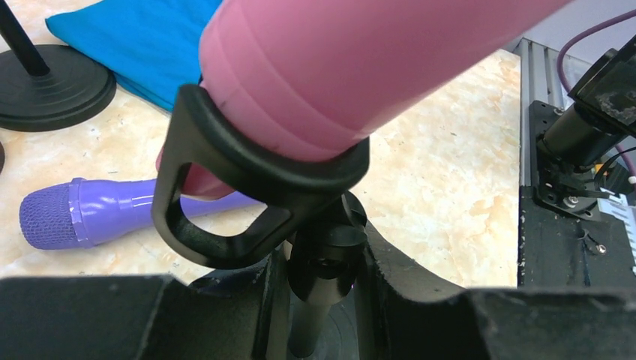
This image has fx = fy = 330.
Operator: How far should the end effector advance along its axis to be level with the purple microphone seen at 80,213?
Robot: 1.3 inches.
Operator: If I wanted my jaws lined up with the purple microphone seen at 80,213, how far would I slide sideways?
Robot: 6.1 inches left.
